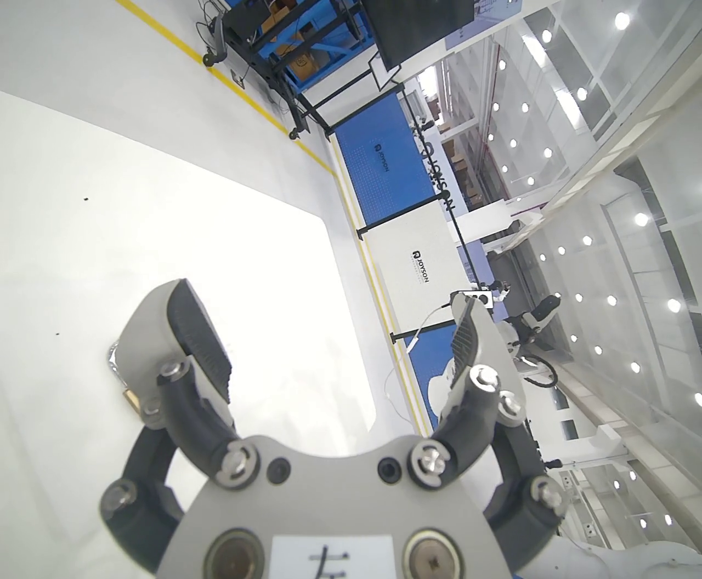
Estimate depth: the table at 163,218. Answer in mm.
The table at 163,218 lies at roughly 319 mm from the camera.
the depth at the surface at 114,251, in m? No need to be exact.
The depth of the surface at 114,251 is 0.26 m.
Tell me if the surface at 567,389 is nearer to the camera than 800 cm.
Yes
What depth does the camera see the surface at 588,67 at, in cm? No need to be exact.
In this image, the depth of the surface at 588,67 is roughly 345 cm.
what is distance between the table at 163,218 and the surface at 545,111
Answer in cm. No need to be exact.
The 3D distance between the table at 163,218 and the surface at 545,111 comes to 630 cm.
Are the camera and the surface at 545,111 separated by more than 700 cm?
No
